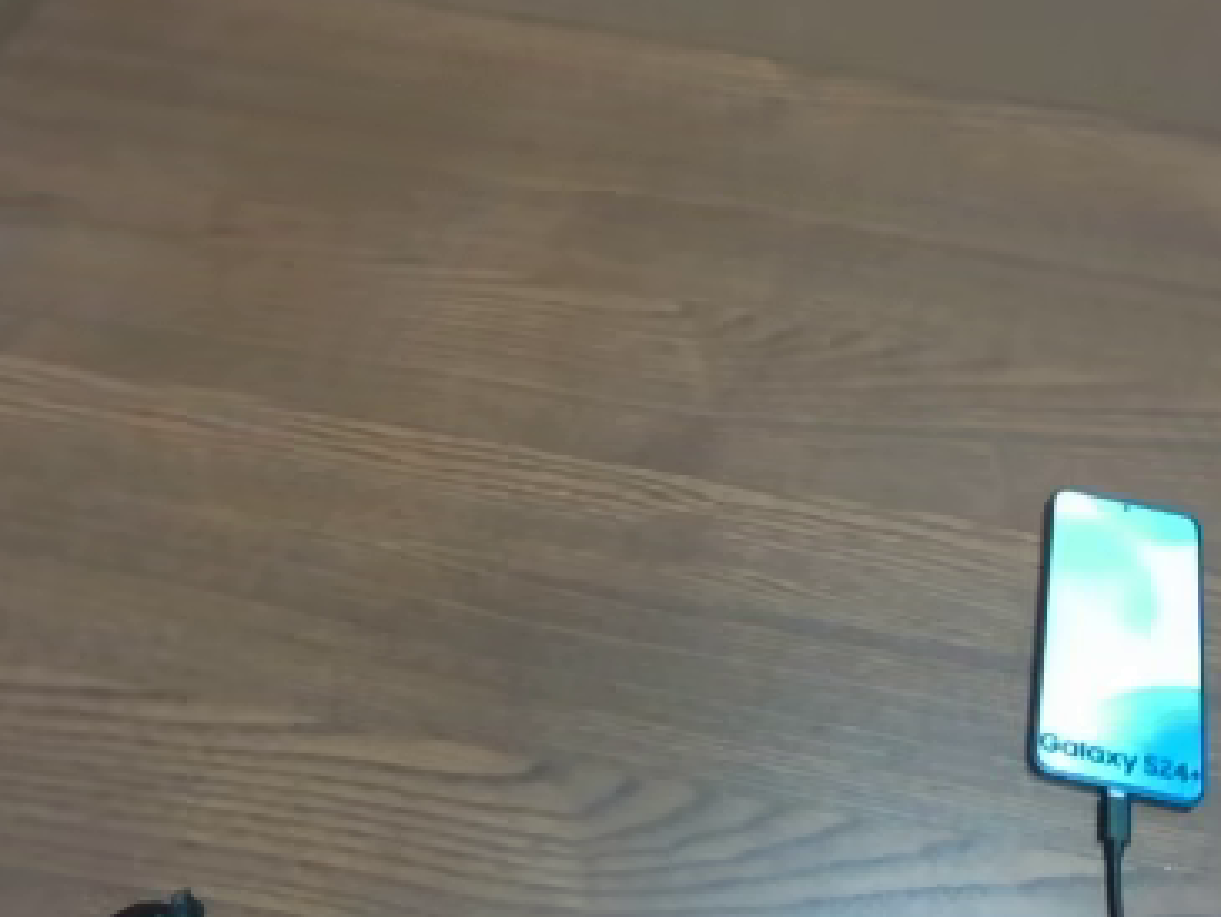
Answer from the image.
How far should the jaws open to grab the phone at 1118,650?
77 millimeters
